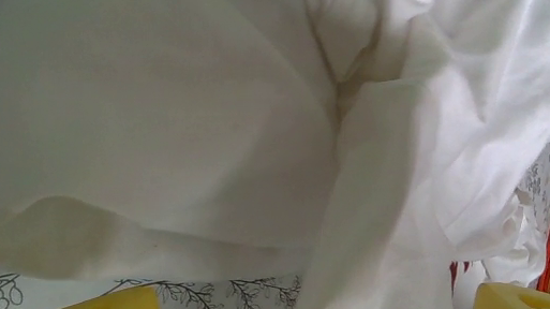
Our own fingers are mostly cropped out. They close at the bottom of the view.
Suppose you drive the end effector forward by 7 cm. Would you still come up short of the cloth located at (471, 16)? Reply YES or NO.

YES

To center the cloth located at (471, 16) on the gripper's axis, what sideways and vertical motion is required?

Right by 7 cm, up by 5 cm

